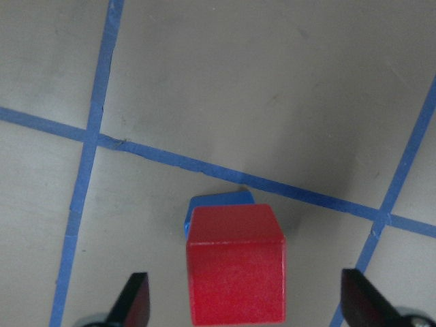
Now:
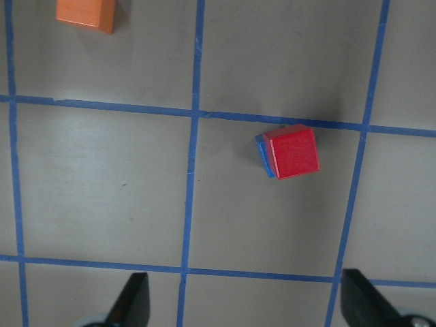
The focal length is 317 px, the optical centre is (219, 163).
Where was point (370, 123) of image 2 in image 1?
[392, 212]
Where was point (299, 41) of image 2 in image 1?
[300, 46]
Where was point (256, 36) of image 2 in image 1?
[223, 21]
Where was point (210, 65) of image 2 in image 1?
[131, 56]
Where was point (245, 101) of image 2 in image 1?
[185, 133]
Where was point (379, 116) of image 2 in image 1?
[410, 203]
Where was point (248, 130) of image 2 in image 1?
[183, 184]
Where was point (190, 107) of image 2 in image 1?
[84, 126]
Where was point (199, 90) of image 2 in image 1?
[105, 98]
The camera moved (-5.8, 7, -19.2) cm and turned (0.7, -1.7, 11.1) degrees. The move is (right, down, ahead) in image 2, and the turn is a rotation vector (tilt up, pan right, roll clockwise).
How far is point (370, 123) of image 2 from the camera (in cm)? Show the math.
Match in image 1: (392, 212)
Lens distortion: small
Without the rotation = (392, 212) rotated by (-0.7, 1.7, -11.1) degrees = (411, 181)
Disparity in y = 181 - 123 = 58 px
Pixels from centre = 181 - 163 = 18 px
Depth = (focal length · move down - pixels from centre · move ahead) / disparity = (317 · 7 - 18 · (-19.2)) / 58 = (2219 - (-345.6)) / 58 = 2564.6 / 58 = 44.2 cm
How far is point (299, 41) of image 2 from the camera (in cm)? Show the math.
Match in image 1: (300, 46)
Lens distortion: small
Without the rotation = (300, 46) rotated by (-0.7, 1.7, -11.1) degrees = (286, 35)
Disparity in x = 286 - 299 = -13 px
Pixels from centre = 286 - 219 = 67 px
Depth = (focal length · move right - pixels from centre · move ahead) / disparity = (317 · (-5.8) - 67 · (-19.2)) / (-13) = (-1838.6 - (-1286.4)) / (-13) = -552.2 / (-13) = 42.5 cm
